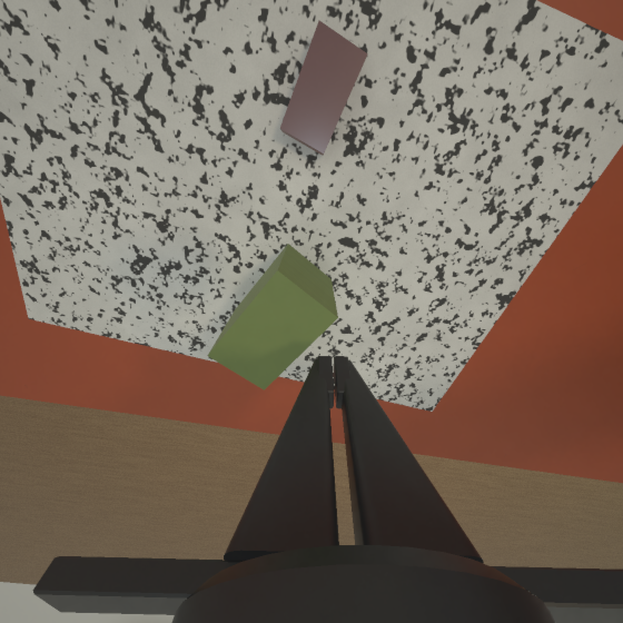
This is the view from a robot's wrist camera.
Input: Tell me the distance between the camera and the block seen at (277, 319). Report lengths in metres. Number only.
Output: 0.150
Input: What distance separates the spot at pixel (553, 297) from the camera (metres)? Number only.
Output: 0.214
Input: Tell me the distance from the viewpoint to the spot at pixel (265, 195). Report lengths in metres. Number only.
Output: 0.180
Input: is the spot at pixel (31, 405) behind the spot at pixel (256, 209) depth-wise
Answer yes or no.
Output: yes
Input: depth from camera for the spot at pixel (470, 498)
Report lengths in metres. Number only.
Output: 2.010
